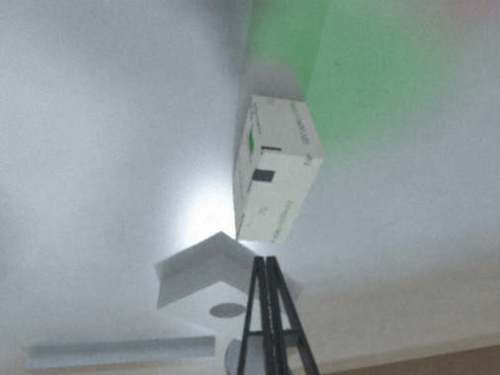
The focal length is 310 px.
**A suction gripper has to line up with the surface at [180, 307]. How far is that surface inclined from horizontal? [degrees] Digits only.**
0

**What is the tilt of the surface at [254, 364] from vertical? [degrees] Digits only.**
0

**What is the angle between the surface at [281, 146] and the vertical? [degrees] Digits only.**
2

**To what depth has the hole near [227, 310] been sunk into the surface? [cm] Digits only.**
0.9

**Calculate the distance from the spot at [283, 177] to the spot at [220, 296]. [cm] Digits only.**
13.8

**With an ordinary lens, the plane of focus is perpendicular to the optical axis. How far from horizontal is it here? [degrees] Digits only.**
46

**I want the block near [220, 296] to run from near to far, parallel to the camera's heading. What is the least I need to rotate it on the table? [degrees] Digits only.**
32

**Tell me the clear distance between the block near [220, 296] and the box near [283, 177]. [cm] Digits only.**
7.0

